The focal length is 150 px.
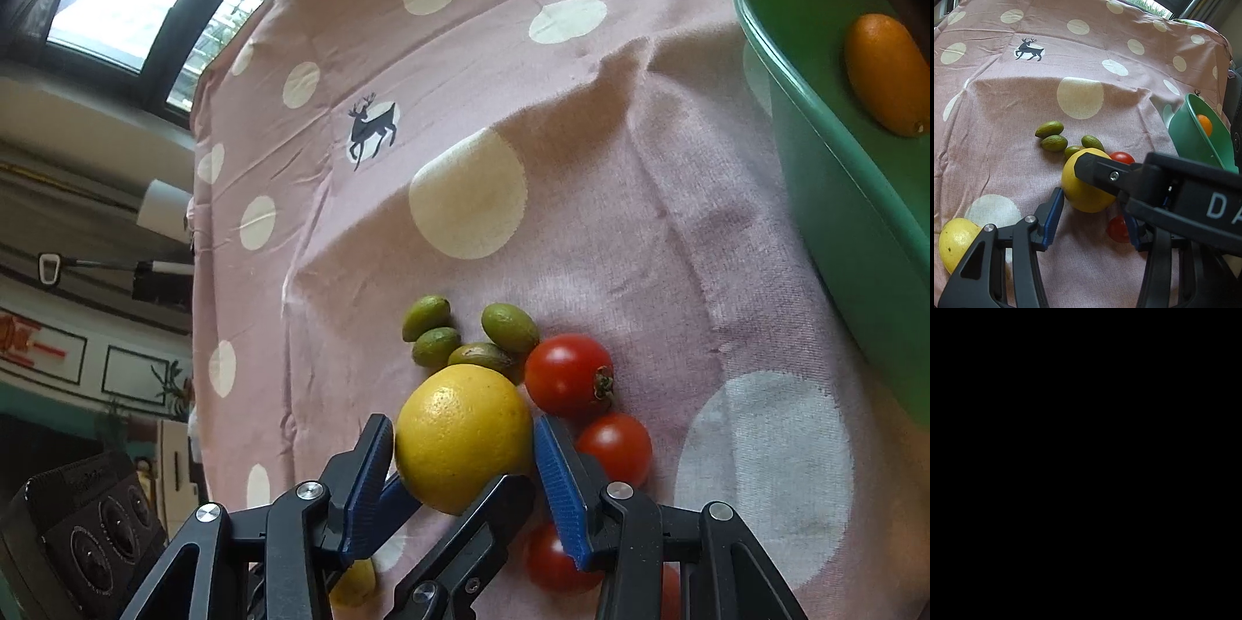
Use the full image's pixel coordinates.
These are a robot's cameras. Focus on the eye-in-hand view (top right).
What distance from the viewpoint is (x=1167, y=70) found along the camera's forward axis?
0.397 metres

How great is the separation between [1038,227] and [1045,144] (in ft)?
0.298

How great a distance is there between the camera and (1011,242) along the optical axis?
6.3cm

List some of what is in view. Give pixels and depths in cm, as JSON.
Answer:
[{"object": "large yellow citrus", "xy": [1083, 186], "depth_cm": 9.9}, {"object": "cloth", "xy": [1022, 94], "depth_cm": 15.9}, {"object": "green bowl", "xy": [1188, 132], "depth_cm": 16.0}]

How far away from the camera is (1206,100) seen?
41.7 cm

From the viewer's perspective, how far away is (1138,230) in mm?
67

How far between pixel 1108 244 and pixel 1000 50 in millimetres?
384

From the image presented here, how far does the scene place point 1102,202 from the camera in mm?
101

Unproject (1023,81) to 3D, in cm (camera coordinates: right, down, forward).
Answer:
(-8.5, -9.4, 15.9)

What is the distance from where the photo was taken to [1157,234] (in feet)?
0.199

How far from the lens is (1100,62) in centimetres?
28.5

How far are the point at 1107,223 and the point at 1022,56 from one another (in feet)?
1.025

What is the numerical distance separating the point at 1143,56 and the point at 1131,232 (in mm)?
495

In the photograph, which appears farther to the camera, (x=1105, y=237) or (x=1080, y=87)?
(x=1080, y=87)

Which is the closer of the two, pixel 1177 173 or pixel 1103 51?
pixel 1177 173

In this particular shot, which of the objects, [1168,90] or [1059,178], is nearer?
[1059,178]

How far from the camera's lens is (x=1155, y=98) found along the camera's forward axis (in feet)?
0.722

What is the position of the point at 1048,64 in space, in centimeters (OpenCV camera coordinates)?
(-7.4, -16.6, 22.5)
